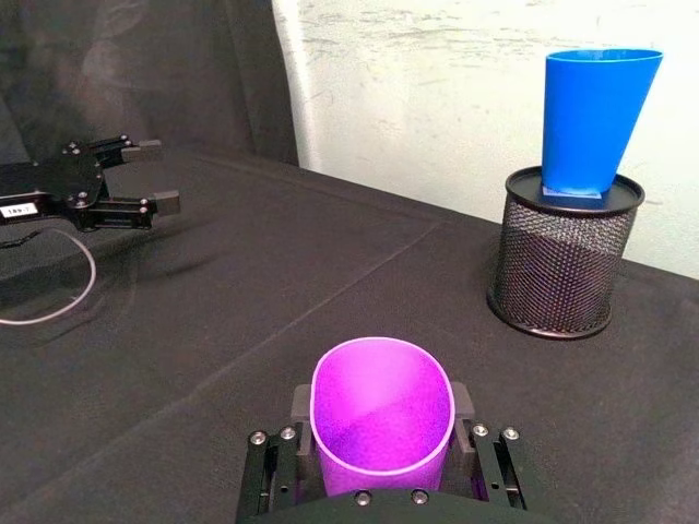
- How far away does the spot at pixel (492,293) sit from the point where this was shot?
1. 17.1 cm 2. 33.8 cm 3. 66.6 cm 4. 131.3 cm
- 2. 33.8 cm
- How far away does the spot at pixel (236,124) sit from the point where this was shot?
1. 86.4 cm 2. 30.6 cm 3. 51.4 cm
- 1. 86.4 cm
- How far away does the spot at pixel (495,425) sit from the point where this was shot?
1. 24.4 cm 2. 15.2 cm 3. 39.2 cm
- 1. 24.4 cm
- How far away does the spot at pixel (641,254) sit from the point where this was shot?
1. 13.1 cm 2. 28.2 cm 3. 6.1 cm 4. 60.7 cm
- 4. 60.7 cm
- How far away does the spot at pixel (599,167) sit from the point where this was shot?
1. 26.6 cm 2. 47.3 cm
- 1. 26.6 cm
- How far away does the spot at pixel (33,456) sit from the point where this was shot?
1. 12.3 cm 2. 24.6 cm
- 2. 24.6 cm
